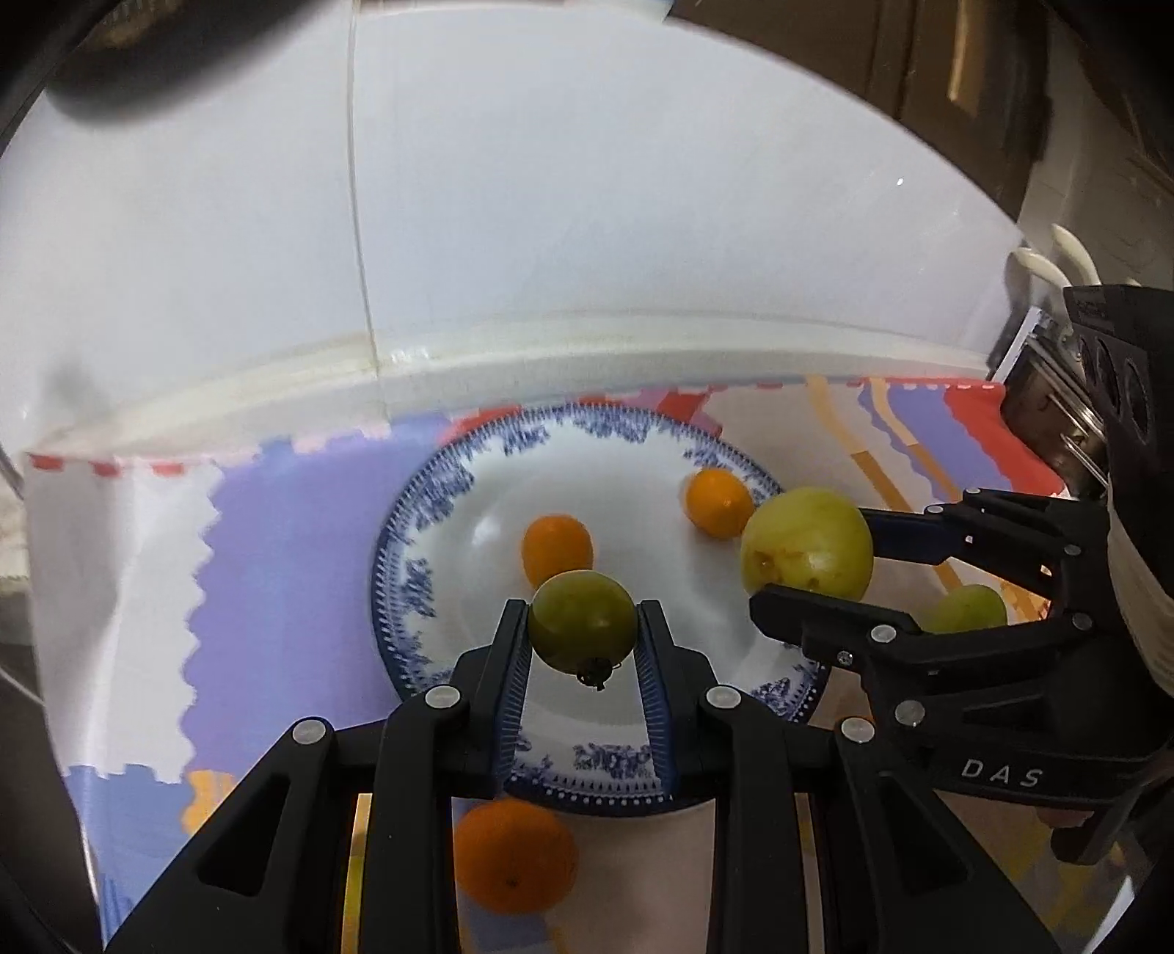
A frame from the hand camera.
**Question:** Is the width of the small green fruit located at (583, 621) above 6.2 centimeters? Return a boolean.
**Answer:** false

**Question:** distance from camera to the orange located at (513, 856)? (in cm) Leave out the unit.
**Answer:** 10.0

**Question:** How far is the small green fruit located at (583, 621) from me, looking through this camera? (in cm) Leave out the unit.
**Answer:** 10.2

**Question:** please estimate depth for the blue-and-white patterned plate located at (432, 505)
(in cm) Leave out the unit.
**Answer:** 21.3

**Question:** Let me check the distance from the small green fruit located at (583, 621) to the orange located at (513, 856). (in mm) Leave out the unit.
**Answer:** 79

